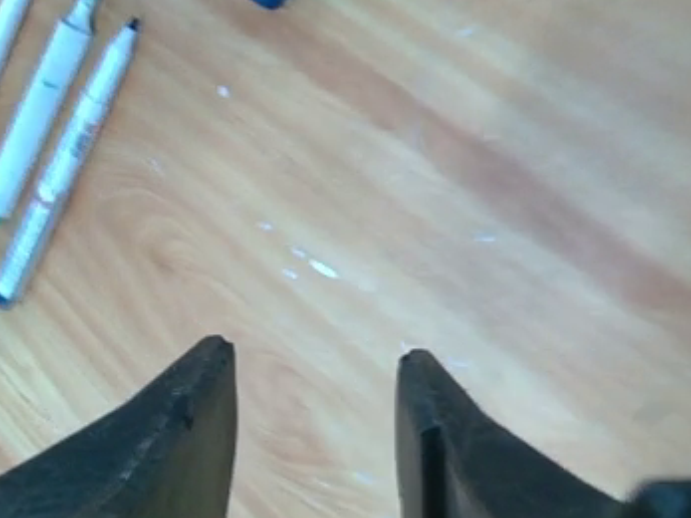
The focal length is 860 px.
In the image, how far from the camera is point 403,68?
24.9 centimetres

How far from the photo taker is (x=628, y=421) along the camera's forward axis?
0.720ft

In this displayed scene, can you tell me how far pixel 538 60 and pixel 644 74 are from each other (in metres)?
0.028

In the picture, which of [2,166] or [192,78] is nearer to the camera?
[192,78]

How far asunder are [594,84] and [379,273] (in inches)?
3.24

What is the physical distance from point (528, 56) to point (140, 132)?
0.147 m

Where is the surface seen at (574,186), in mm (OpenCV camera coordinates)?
(60, -19, 223)

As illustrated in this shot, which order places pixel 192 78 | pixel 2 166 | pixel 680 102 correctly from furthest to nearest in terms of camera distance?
pixel 2 166, pixel 192 78, pixel 680 102

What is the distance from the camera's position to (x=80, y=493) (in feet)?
0.270

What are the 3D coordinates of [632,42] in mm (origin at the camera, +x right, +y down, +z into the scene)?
(72, -54, 213)

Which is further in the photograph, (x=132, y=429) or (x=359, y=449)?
(x=359, y=449)

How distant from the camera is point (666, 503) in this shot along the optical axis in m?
0.038

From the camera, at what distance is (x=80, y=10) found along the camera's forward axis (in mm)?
310

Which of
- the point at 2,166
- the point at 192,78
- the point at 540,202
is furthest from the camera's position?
the point at 2,166

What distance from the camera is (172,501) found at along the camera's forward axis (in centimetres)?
10.3

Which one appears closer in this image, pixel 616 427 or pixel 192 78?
pixel 616 427

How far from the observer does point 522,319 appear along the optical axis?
0.766 ft

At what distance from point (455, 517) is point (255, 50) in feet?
0.722

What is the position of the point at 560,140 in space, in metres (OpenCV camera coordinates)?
(0.057, -0.031, 0.224)

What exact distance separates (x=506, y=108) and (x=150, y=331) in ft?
0.509

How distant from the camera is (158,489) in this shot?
0.097 metres

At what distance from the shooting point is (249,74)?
279 mm

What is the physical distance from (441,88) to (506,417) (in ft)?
0.309
